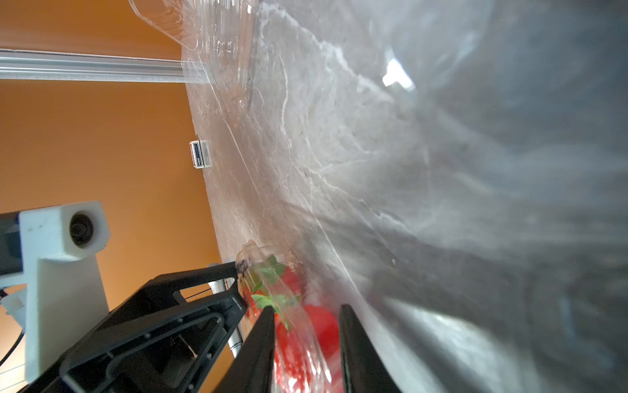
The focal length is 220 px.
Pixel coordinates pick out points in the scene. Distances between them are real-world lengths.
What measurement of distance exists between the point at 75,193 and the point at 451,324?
2.572 feet

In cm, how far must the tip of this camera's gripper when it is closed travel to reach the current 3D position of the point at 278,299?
3.4

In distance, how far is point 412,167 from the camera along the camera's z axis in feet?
0.226

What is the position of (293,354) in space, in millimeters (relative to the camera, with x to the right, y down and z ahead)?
(-7, 73, 107)

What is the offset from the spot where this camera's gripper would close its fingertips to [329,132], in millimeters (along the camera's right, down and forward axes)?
(9, -76, 6)

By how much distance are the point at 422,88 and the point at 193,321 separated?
16.3 centimetres

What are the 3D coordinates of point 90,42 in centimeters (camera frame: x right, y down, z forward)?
(-52.9, -34.0, 53.4)

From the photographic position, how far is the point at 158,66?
614 mm

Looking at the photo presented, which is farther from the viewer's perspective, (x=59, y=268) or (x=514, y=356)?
(x=59, y=268)

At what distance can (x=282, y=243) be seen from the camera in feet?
0.592

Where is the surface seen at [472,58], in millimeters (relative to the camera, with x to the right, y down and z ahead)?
(38, -29, 51)

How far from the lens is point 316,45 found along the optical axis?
0.098 metres

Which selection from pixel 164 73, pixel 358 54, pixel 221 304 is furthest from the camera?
pixel 164 73

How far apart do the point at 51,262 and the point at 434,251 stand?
0.657 ft

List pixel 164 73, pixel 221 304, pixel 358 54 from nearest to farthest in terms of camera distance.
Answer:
pixel 358 54 < pixel 221 304 < pixel 164 73

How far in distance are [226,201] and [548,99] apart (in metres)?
0.385

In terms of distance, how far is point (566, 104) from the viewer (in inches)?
1.58

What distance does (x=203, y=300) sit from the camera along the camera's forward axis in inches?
5.42

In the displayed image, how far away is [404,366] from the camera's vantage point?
0.088 meters

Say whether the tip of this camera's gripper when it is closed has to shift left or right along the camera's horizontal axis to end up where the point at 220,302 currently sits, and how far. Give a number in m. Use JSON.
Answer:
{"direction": "left", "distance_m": 0.056}

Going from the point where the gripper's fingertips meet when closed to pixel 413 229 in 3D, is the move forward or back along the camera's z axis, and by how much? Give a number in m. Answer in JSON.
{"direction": "back", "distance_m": 0.022}

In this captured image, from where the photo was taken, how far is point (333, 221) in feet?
0.368

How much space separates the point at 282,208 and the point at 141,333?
10.6 centimetres

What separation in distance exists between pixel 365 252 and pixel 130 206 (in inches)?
28.11

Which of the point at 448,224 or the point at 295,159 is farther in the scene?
the point at 295,159

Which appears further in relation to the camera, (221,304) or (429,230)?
(221,304)

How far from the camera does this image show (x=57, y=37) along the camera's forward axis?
0.504m
